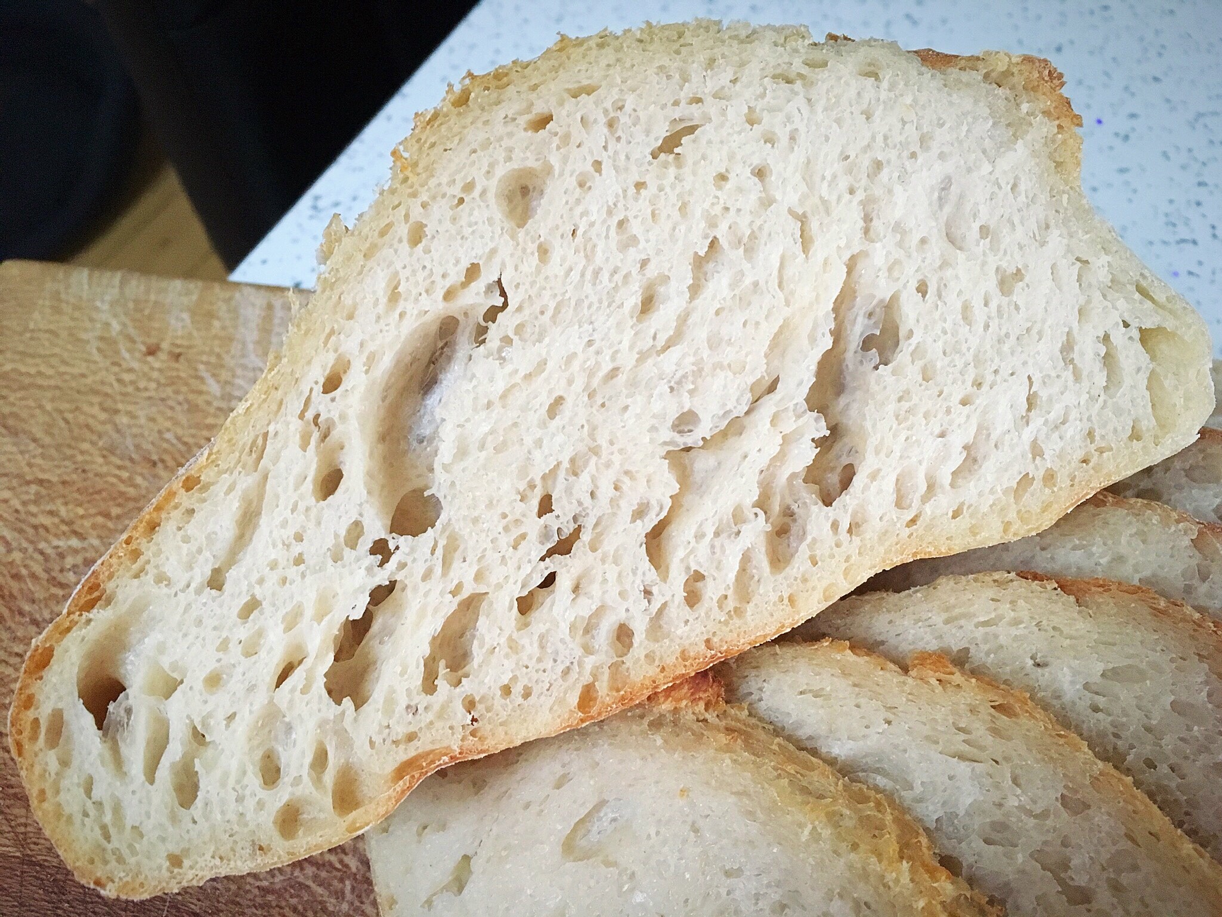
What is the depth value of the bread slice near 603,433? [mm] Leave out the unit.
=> 164
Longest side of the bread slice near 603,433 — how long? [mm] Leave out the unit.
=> 155
